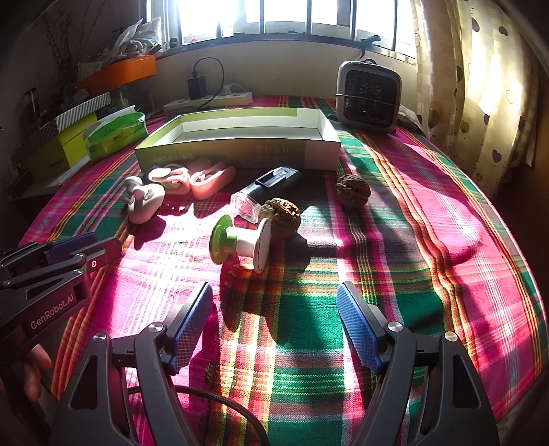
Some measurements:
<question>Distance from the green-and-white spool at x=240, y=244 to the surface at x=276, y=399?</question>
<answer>8.9 centimeters</answer>
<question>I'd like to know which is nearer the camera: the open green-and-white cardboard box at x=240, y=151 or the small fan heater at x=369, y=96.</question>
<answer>the open green-and-white cardboard box</answer>
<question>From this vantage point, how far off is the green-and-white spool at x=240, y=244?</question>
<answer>12.2 centimeters</answer>
